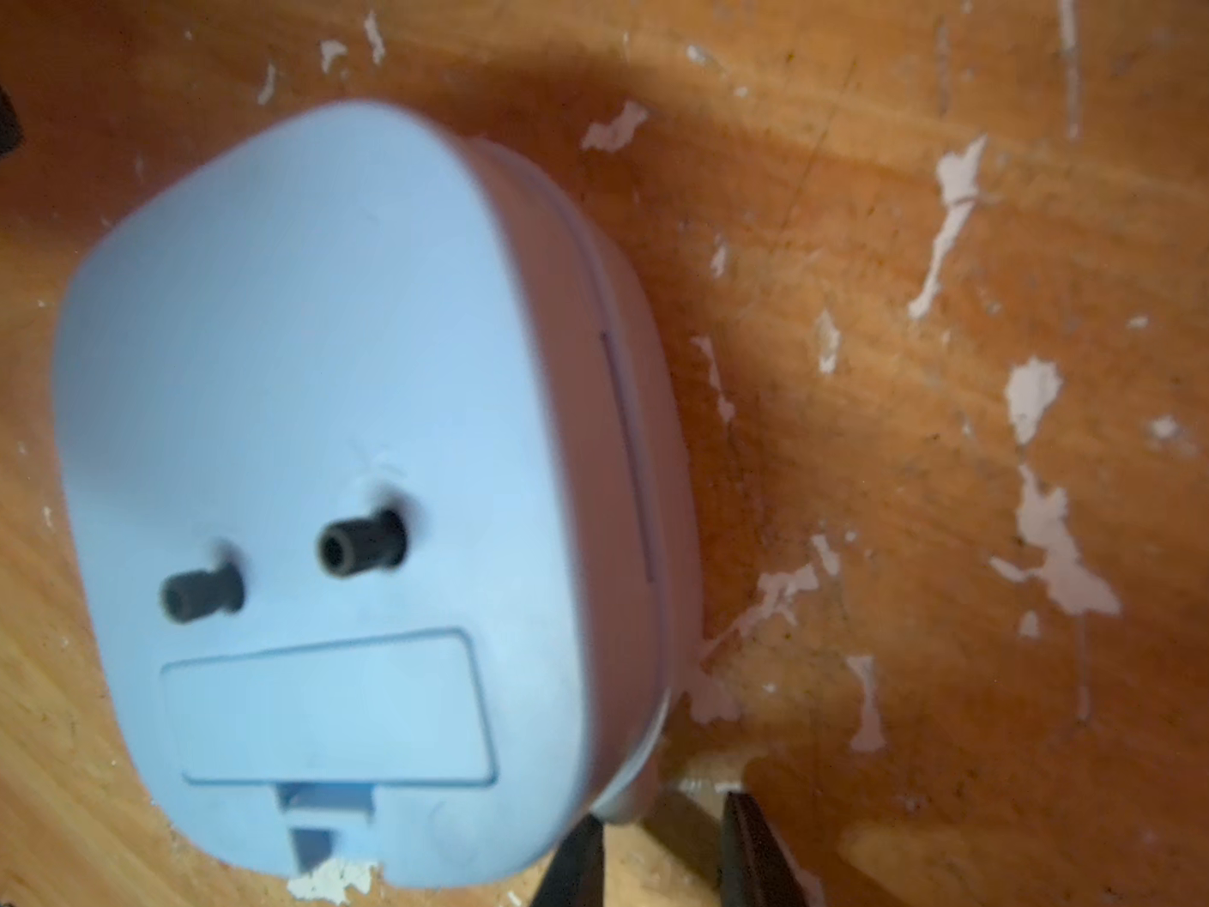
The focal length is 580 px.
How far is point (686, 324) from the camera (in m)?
0.092
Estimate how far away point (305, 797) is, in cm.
8.3
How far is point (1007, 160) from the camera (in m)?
0.074
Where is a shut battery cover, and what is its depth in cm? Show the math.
Position in the image: (330, 704)
Opposite edges: (317, 648), (333, 782)
Span in pixels = √((333 − 317)² + (782 − 648)²) = 135 px
Physical span ≈ 1.8 cm
Distance = focal length × physical span ÷ span in pixels = 580 × 1.8 ÷ 135 = 7.7 cm
